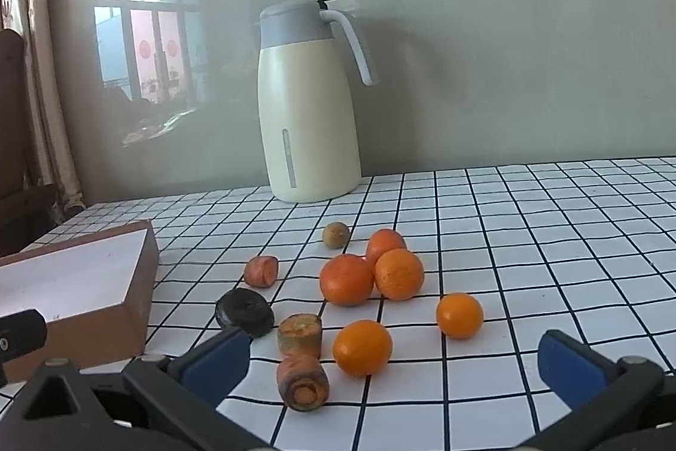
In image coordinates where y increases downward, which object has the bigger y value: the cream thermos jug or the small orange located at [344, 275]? The small orange
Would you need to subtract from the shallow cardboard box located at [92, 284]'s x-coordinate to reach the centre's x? No
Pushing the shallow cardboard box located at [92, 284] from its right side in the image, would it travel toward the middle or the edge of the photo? The edge
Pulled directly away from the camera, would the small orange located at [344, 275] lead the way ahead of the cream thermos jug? No
